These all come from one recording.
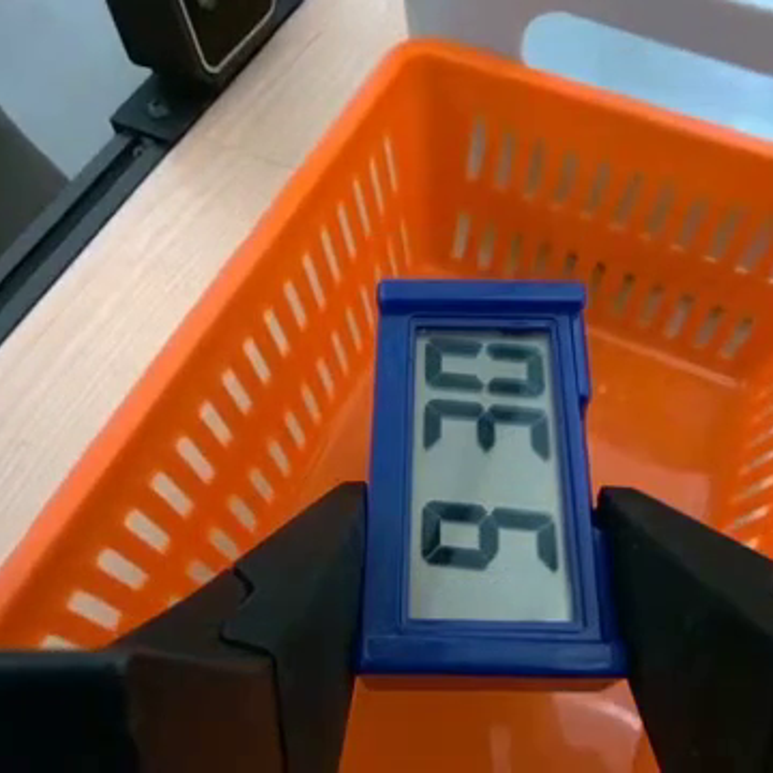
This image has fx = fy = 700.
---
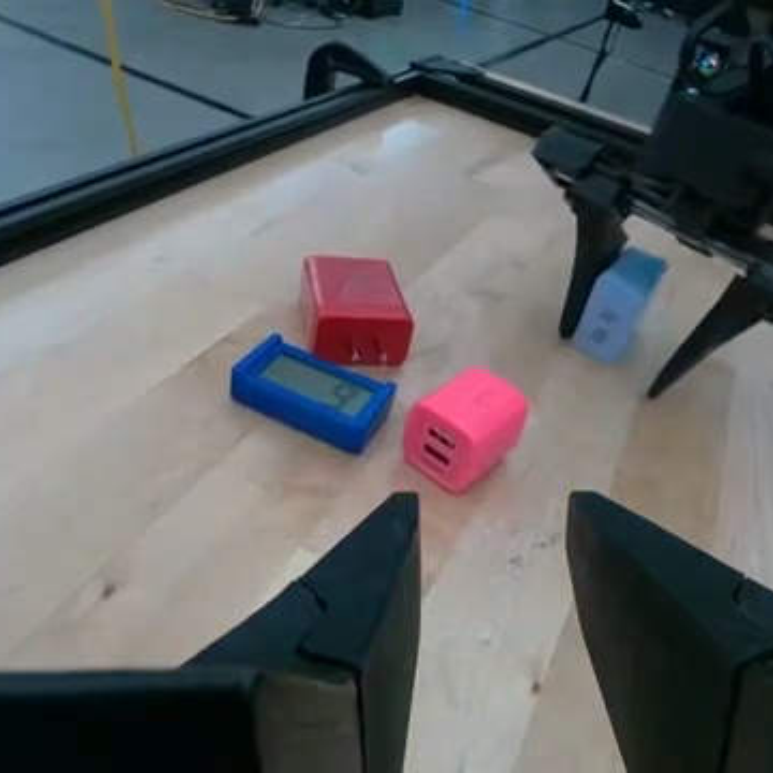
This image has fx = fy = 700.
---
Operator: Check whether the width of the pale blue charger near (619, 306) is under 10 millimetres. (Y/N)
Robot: N
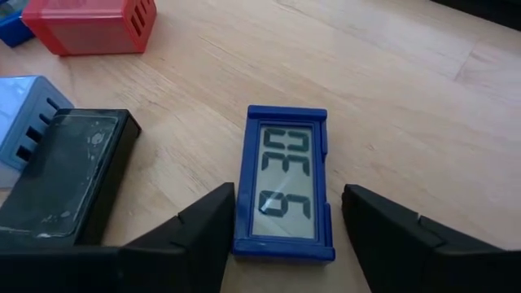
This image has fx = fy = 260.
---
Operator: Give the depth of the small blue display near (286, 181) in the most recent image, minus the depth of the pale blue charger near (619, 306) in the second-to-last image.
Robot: -275 millimetres
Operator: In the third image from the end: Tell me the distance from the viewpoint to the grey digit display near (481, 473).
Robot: Roughly 99 millimetres
